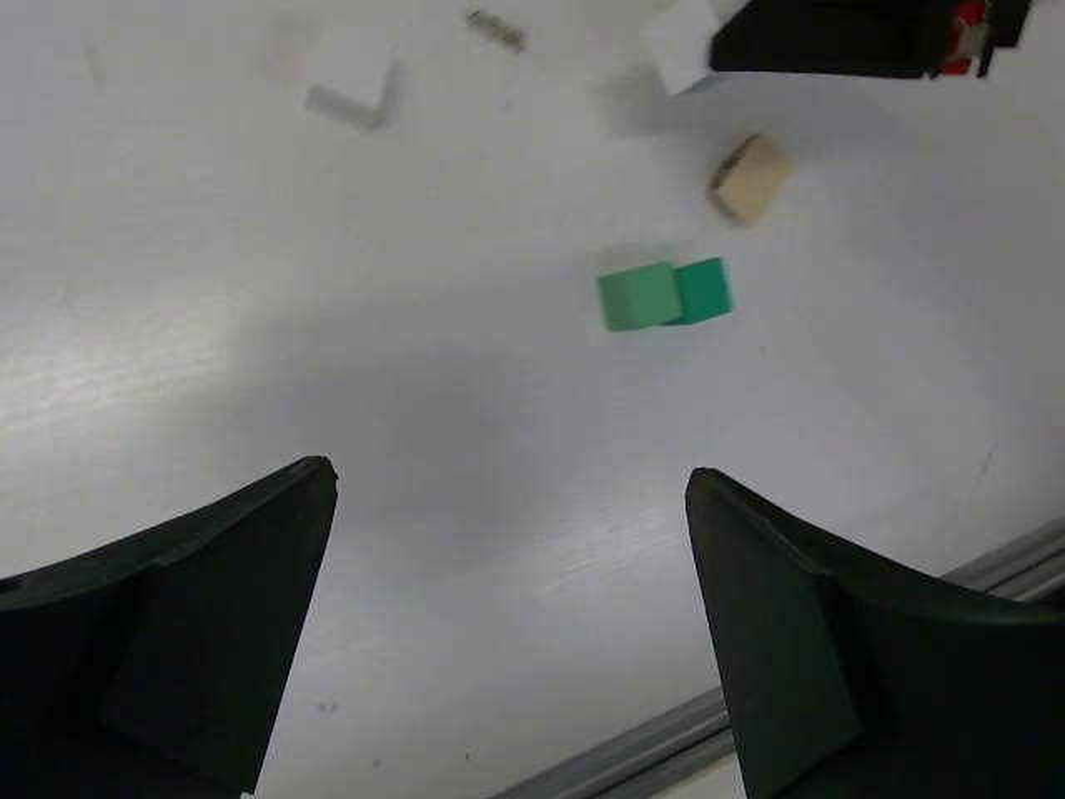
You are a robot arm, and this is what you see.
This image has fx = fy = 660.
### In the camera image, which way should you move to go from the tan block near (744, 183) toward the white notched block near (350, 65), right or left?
Left

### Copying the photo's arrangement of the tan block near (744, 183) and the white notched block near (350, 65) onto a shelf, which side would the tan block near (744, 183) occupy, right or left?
Right

